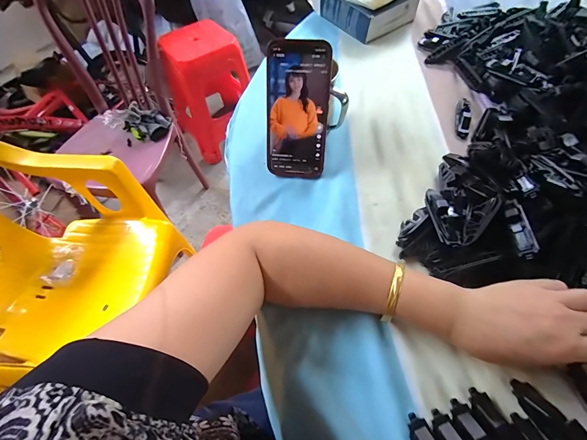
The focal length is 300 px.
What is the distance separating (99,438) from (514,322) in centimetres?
28.2

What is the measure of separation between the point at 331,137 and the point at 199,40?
1246 mm

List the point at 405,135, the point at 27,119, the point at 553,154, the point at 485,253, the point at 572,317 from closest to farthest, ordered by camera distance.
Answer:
the point at 572,317, the point at 485,253, the point at 553,154, the point at 405,135, the point at 27,119

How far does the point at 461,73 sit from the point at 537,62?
0.11m

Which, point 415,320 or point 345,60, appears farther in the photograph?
point 345,60

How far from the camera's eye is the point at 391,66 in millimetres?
554

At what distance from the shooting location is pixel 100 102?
117.3 cm

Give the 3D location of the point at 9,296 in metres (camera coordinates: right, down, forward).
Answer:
(-0.785, 0.213, 0.834)

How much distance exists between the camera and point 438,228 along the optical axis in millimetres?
332

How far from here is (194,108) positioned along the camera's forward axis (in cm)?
156.4

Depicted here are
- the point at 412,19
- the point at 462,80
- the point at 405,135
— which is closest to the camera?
the point at 405,135

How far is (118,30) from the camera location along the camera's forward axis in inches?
41.67

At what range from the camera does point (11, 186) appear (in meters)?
1.26

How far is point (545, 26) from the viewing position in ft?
1.50

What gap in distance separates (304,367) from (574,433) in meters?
0.22

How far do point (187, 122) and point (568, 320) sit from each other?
1679mm

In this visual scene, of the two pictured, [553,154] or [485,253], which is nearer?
[485,253]

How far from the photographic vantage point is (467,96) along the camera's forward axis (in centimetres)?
49.5

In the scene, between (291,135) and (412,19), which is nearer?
(291,135)

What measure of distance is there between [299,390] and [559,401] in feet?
0.74

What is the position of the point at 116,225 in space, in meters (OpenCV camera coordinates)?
(-0.538, 0.016, 0.918)

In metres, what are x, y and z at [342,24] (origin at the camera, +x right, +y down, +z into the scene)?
(0.099, -0.397, 0.612)

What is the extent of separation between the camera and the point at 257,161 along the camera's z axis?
1.415 ft
